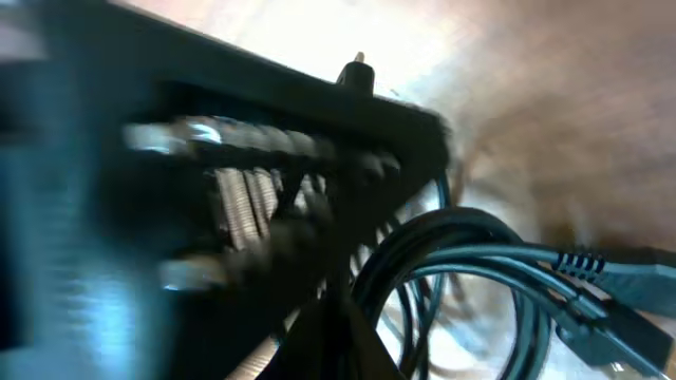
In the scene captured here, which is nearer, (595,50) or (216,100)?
(216,100)

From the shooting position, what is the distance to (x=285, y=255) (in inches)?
2.41

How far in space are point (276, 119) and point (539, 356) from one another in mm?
141

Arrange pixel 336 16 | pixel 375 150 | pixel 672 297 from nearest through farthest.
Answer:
1. pixel 375 150
2. pixel 672 297
3. pixel 336 16

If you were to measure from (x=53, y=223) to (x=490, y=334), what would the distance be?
0.608ft

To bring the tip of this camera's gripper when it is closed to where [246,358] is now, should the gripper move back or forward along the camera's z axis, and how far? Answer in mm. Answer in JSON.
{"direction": "back", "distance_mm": 41}

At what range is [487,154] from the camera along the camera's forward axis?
158 millimetres

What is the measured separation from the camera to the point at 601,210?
0.433 feet

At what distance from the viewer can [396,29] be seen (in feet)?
0.584

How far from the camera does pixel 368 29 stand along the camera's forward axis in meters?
0.189

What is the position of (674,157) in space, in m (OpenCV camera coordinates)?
(0.116, -0.011, 0.116)

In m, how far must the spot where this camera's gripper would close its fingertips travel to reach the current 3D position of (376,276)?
0.031

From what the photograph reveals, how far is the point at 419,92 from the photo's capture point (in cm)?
17.5

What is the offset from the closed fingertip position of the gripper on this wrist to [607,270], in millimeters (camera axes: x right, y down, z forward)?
(91, -8, 17)

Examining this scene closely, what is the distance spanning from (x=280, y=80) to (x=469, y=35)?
0.124 meters

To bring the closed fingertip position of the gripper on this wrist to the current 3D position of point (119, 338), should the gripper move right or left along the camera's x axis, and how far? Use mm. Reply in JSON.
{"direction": "left", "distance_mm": 28}

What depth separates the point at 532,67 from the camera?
139mm

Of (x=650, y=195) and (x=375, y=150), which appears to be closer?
(x=375, y=150)

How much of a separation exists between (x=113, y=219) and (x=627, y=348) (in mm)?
150

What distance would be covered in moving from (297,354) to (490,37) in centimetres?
14.9

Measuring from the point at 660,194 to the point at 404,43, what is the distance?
0.408 ft

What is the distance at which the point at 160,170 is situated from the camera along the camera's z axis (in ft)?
0.172

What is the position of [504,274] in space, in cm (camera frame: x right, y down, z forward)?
(6.1, 3.1, 12.3)

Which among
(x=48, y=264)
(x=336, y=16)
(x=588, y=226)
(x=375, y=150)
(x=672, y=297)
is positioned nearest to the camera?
(x=48, y=264)

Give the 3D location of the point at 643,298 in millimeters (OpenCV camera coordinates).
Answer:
(104, 37, 114)

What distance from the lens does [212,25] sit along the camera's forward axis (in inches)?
11.60

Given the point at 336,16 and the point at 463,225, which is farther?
the point at 336,16
